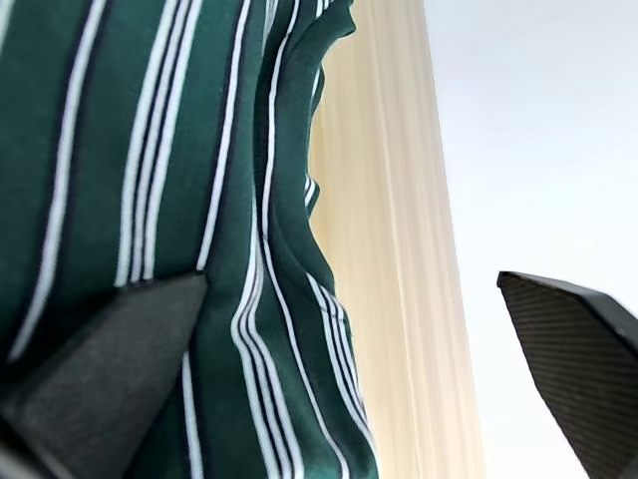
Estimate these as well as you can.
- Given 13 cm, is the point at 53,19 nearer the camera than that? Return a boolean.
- true
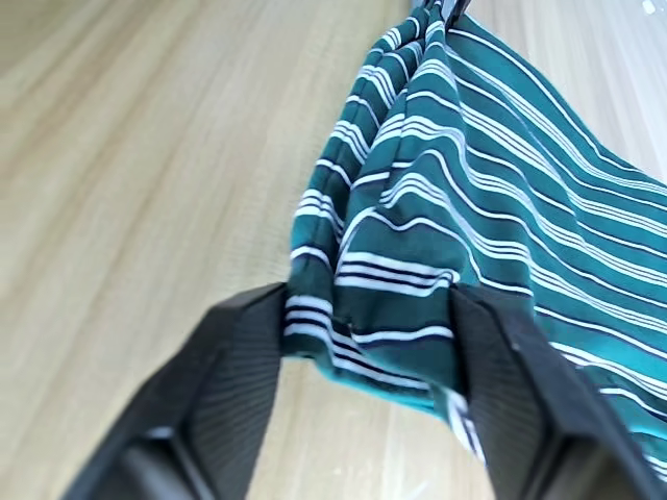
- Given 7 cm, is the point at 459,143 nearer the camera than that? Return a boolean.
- false
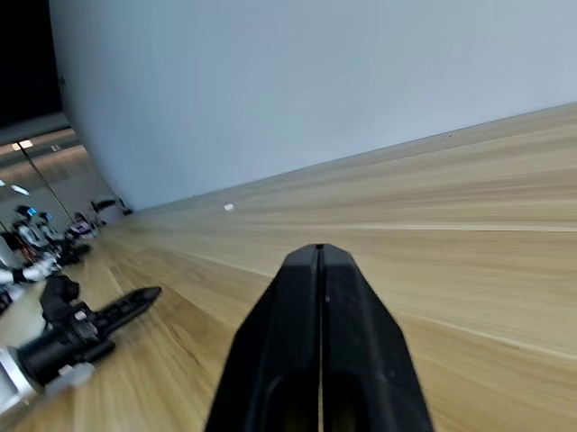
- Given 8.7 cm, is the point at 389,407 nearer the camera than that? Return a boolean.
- true
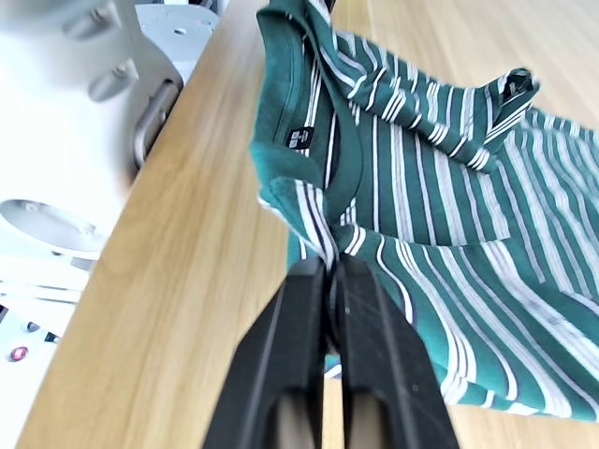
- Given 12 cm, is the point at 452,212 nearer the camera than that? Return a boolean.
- false
